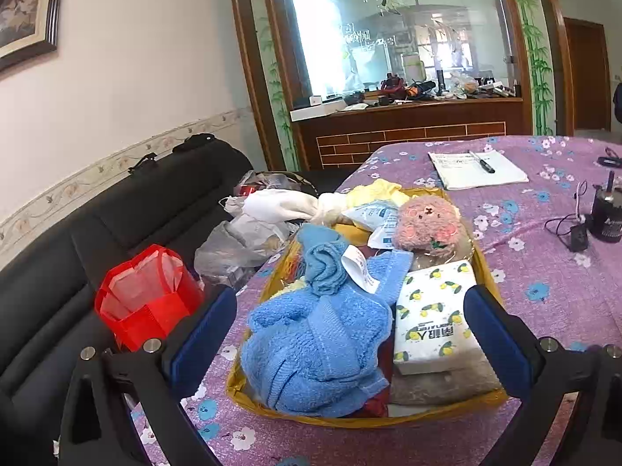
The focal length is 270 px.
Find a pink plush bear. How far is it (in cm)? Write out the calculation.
Position in the image: (428, 220)
Opposite edges: (398, 218), (459, 230)
Apparent size = sqrt((459 - 398)^2 + (230 - 218)^2) = 62 px
True size: about 5.1 cm
Depth = focal length * true size / apparent size = 270 * 5.1 / 62 = 22.2 cm
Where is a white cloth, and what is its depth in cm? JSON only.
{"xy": [281, 205], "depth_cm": 31.3}
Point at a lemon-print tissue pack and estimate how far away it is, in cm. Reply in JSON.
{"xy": [433, 314], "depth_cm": 14.8}
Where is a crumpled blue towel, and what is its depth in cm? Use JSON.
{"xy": [316, 332], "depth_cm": 12.9}
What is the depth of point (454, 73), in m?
1.138
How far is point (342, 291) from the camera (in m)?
0.186
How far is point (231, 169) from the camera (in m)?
1.262
